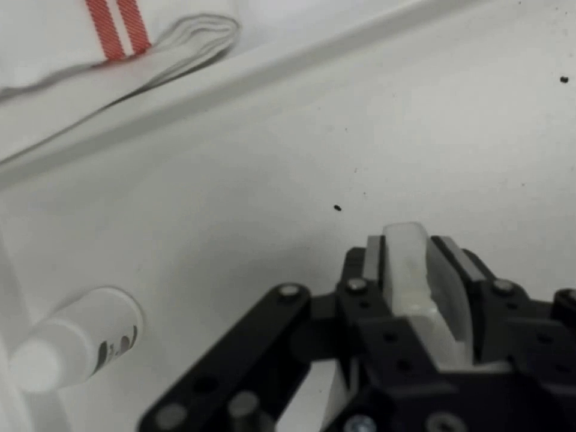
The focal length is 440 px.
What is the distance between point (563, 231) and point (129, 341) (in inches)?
10.61

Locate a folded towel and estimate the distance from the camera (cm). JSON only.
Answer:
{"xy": [42, 53], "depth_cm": 24.3}

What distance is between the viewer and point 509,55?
249mm

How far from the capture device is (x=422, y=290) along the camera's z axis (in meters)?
0.140

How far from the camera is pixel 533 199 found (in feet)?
0.816

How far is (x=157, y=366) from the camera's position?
0.947 ft

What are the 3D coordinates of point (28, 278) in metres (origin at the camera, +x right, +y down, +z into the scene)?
(-0.169, 0.041, 0.304)

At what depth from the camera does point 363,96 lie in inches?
10.40

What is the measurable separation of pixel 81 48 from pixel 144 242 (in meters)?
0.117

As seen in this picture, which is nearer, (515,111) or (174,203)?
(515,111)

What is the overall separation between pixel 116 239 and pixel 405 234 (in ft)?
0.650

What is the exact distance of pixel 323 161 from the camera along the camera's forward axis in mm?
269

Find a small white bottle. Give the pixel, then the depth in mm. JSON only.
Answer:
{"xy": [86, 336], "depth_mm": 247}

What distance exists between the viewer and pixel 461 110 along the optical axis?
255 millimetres

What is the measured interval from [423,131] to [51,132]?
214 mm

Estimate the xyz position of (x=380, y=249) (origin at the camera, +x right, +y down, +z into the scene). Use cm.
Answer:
(3.4, 1.2, 15.8)

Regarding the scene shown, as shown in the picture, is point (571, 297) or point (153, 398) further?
point (153, 398)

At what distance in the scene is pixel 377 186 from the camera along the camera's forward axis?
0.264m

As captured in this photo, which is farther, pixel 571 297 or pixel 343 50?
pixel 343 50
